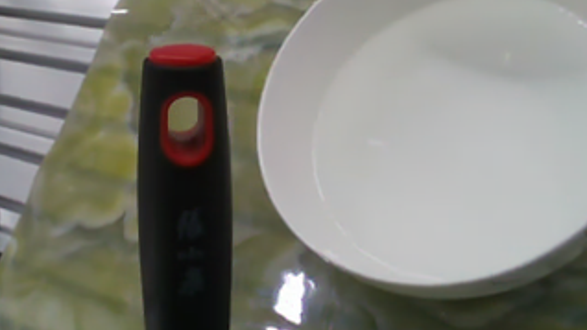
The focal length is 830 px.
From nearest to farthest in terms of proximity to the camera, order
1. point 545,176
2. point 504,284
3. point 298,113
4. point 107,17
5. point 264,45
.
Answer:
point 504,284, point 545,176, point 298,113, point 264,45, point 107,17

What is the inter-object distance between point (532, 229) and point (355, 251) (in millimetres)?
83

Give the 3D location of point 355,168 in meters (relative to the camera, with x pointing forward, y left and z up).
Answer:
(0.456, -0.033, -0.002)

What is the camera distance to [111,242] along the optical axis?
1.834ft

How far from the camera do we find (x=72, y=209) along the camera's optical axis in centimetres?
58.7

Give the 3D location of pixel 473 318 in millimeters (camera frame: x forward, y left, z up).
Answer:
(436, -90, -77)

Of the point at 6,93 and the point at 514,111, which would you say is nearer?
the point at 514,111

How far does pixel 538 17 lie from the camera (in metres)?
0.435

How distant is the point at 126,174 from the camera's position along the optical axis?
0.577 metres

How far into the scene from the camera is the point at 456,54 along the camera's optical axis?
46.3 cm

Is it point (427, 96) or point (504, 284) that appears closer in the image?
point (504, 284)

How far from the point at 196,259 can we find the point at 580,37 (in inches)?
12.17

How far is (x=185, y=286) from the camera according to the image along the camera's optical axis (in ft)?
0.555

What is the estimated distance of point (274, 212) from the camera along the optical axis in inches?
20.10

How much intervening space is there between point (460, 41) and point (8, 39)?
1.340 ft

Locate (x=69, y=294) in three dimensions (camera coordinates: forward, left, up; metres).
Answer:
(0.559, 0.153, -0.088)

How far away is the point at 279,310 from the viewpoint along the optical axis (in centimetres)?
48.4

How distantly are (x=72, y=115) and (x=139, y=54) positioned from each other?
0.230 ft

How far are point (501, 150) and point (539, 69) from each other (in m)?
0.045

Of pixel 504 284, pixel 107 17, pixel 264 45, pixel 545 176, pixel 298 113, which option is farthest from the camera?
pixel 107 17

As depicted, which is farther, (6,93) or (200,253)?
(6,93)

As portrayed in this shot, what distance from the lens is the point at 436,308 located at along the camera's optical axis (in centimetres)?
44.5

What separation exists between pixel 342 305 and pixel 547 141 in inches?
5.44
